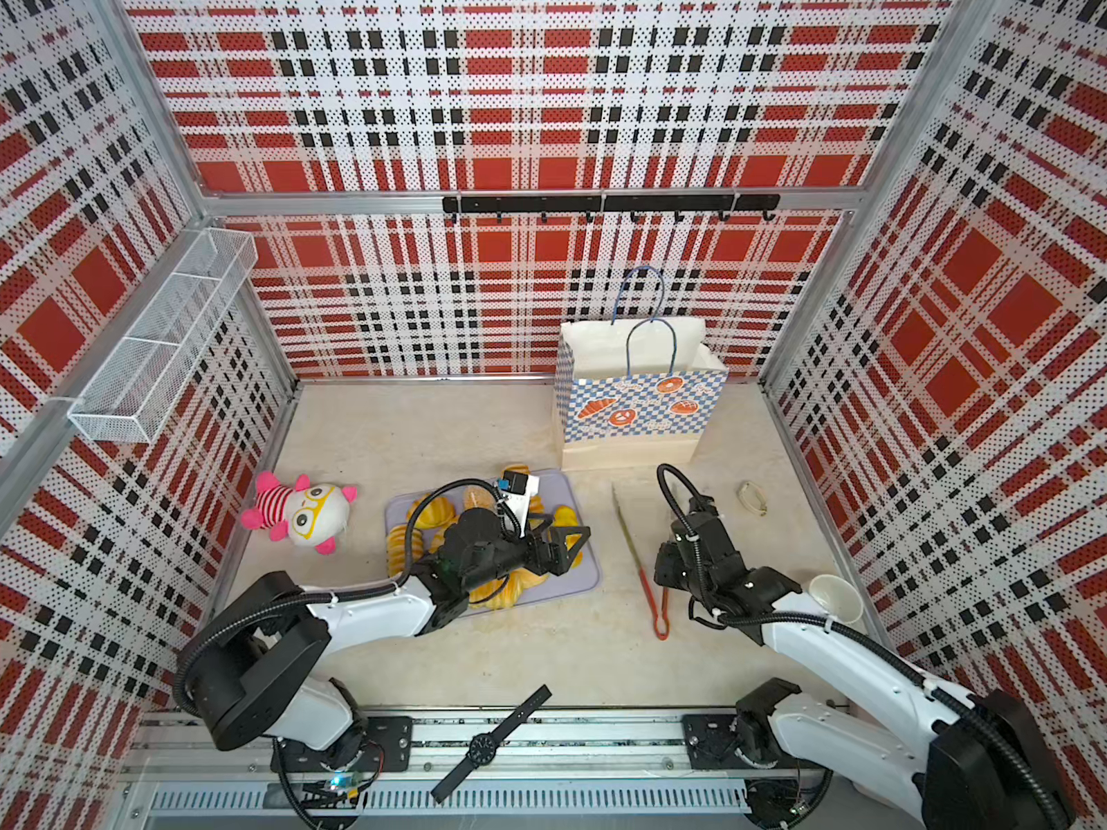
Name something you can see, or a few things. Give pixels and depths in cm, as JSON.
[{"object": "black hook rail", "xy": [542, 205], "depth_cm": 89.9}, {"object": "black wristwatch", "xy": [483, 748], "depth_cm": 74.1}, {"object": "aluminium base rail", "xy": [553, 763], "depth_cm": 74.0}, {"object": "white wire mesh basket", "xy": [129, 398], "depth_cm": 69.2}, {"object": "pink striped plush toy", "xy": [305, 512], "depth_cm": 91.7}, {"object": "blue checkered paper bag", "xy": [636, 386], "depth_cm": 88.8}]
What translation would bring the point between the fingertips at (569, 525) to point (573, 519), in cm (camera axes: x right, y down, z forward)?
2.9, 2.1, 17.3
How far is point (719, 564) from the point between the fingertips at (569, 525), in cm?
23.2
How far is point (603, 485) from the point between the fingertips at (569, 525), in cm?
24.3
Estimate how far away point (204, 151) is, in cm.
85.9
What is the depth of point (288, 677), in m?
0.435
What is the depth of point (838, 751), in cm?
54.6
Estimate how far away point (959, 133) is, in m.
0.749
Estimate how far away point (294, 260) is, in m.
1.022
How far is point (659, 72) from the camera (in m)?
0.772
